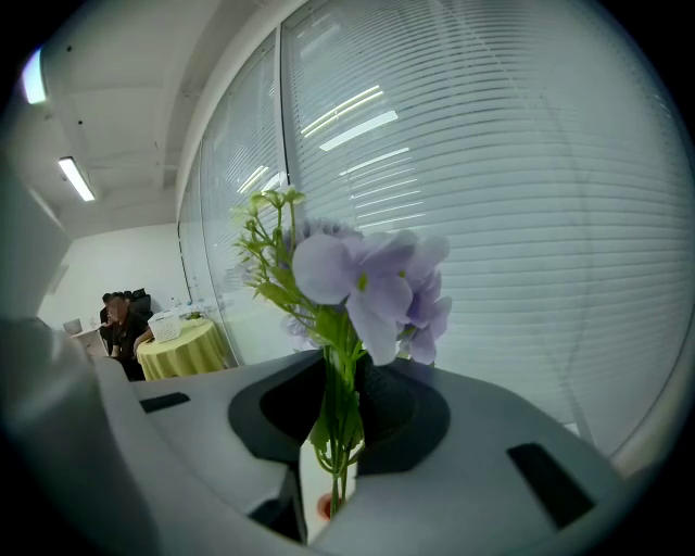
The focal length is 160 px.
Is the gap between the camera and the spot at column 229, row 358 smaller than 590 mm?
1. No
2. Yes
1
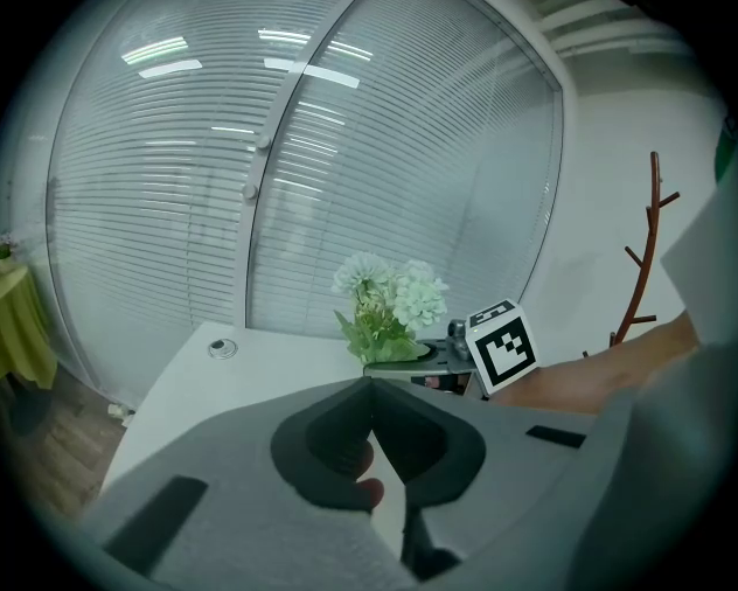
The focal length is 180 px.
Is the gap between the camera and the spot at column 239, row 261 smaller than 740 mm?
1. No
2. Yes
2
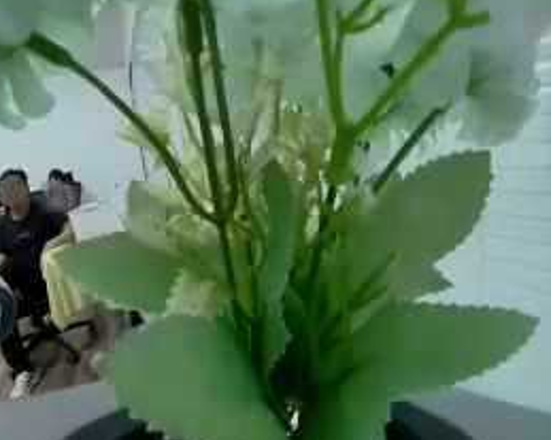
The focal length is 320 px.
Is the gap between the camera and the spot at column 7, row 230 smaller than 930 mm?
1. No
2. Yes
1
